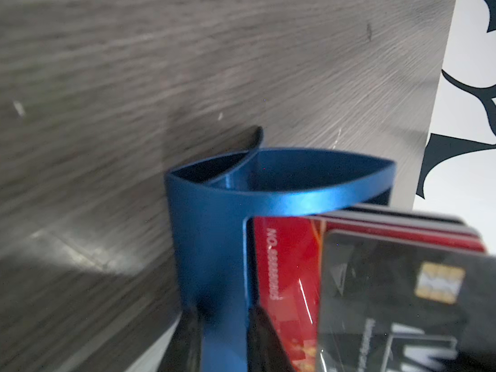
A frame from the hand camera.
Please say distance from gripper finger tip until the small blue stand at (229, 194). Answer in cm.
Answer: Around 5.1cm, I'd say.
